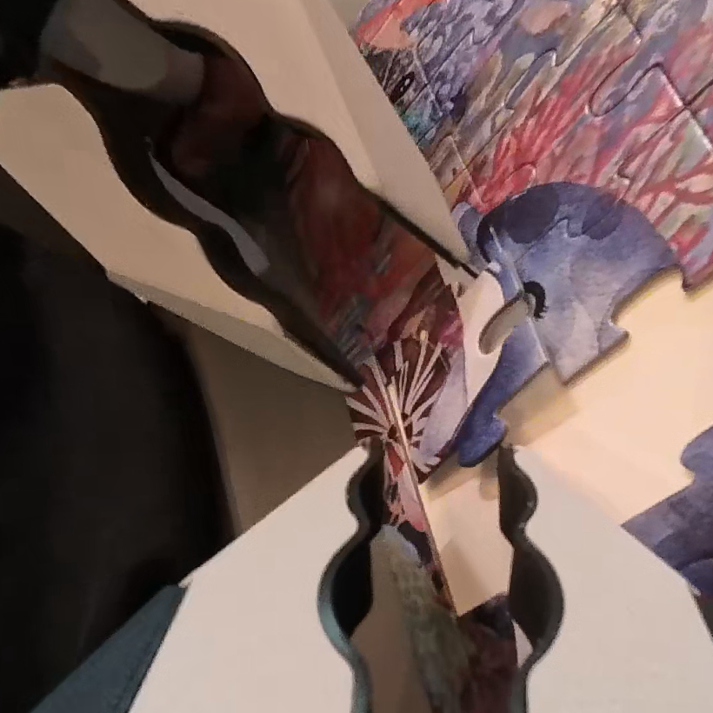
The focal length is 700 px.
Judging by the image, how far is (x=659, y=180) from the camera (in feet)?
0.47

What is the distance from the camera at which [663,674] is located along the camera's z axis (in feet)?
0.23

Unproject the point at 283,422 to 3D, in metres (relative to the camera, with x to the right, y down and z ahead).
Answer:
(-0.022, 0.023, 0.227)

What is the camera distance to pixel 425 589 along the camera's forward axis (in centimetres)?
16.1

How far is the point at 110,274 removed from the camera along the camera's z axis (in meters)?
0.18

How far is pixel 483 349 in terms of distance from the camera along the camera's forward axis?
6.62 inches

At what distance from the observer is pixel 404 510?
17.4 cm

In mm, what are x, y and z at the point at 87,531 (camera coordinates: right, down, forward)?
(-86, 59, 231)

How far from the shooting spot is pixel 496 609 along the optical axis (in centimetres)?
14.3

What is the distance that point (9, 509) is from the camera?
23.6 cm

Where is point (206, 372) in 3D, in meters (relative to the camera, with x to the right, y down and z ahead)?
(-0.054, 0.009, 0.271)

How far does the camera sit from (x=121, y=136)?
0.608 ft

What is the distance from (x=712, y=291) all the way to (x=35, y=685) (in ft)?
0.69
